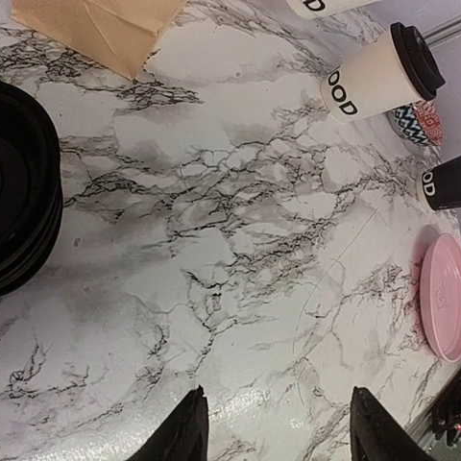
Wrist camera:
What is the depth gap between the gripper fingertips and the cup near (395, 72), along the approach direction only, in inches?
9.8 inches
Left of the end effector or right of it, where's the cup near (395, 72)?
Right
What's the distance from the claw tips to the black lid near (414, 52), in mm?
311 millimetres
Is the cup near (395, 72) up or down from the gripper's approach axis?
Up
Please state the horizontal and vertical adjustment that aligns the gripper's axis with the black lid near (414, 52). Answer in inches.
5.1 inches right, 5.5 inches up
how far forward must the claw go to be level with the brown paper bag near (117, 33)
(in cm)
13.0 centimetres
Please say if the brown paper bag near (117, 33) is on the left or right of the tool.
Left
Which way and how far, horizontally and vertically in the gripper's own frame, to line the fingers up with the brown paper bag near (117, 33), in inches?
3.9 inches left, 5.3 inches up
